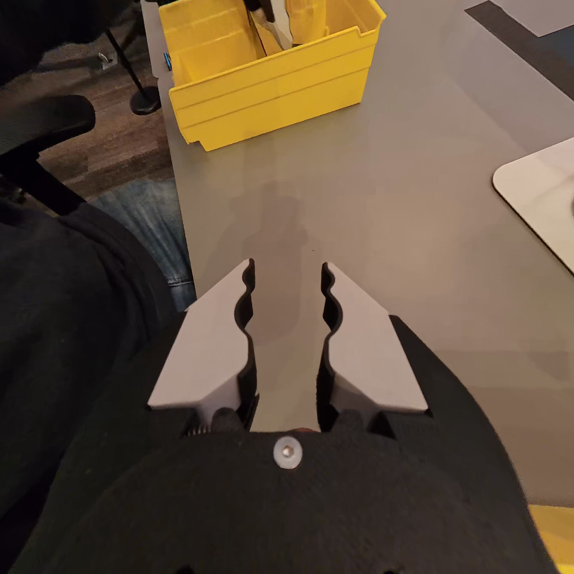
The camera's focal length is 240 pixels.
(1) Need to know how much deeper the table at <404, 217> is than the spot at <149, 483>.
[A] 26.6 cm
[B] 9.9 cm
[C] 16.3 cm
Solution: A
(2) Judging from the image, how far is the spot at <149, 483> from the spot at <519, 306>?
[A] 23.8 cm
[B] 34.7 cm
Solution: B
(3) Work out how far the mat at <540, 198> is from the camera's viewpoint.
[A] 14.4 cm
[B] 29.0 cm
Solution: B
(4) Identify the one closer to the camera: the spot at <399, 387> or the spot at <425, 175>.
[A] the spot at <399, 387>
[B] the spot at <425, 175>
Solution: A
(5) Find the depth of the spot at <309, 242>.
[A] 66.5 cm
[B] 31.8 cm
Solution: B
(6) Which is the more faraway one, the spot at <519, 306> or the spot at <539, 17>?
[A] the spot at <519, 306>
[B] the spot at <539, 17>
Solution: B
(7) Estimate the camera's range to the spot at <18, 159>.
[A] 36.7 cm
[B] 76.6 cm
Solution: A
